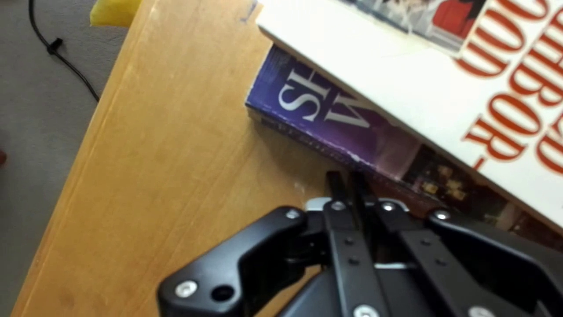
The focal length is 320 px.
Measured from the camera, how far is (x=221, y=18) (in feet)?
0.582

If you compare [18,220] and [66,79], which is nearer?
[66,79]

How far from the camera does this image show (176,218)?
19.5 cm

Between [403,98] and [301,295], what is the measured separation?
8.2cm

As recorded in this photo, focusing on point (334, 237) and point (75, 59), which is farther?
point (75, 59)

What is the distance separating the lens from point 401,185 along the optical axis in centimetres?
14.7

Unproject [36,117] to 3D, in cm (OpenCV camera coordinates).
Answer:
(-84.7, -14.3, 110.7)

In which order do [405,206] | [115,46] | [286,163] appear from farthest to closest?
[115,46] > [286,163] > [405,206]

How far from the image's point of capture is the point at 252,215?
18.8cm

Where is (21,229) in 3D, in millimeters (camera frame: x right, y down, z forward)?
(-962, 257, 1183)

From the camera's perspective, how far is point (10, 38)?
42.43 inches

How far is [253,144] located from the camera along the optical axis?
18.4 centimetres

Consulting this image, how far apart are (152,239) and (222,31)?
0.131 m

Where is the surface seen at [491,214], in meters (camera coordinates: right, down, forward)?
(0.093, 0.024, 0.145)

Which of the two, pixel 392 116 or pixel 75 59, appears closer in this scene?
pixel 392 116

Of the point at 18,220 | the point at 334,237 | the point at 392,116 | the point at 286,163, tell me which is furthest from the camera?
the point at 18,220

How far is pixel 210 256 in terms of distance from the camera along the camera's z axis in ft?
0.319

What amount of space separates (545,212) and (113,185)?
0.218m

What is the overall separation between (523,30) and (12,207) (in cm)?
151.6

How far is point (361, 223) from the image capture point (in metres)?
0.144

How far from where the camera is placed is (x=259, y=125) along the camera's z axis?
7.13 inches

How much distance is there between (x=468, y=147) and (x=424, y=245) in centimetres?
5.0

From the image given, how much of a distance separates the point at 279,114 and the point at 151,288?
0.142 meters
